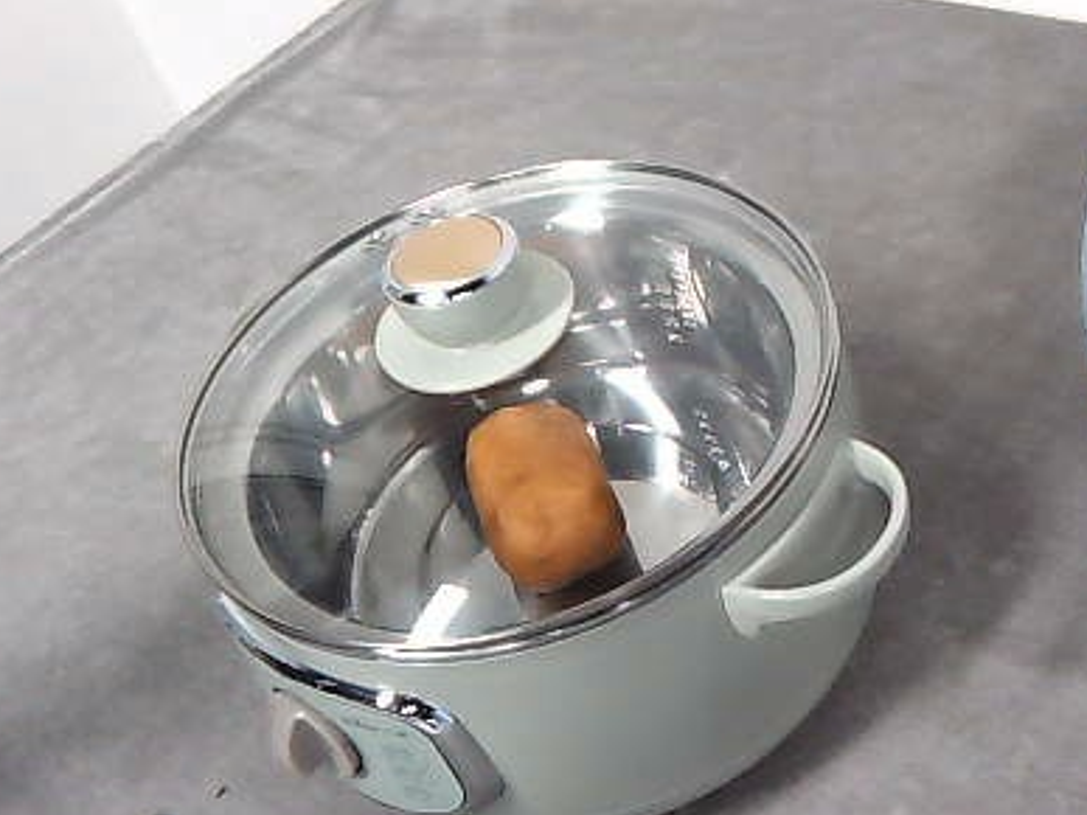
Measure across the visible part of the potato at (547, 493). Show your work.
Real span ≈ 5.1 cm
Edges: (479, 518), (605, 472)
Span in pixels = √((605 − 479)² + (518 − 472)²) = 134 px
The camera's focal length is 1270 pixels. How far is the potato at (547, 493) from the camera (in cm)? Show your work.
Depth = focal length × real span / span in pixels = 1270 × 5.1 / 134 = 48.3 cm
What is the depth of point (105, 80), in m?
1.480
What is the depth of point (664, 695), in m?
0.404
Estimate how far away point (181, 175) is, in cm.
86.7
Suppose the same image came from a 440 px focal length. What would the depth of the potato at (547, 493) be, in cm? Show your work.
Depth = focal length × real span / span in pixels = 440 × 5.1 / 134 = 16.7 cm
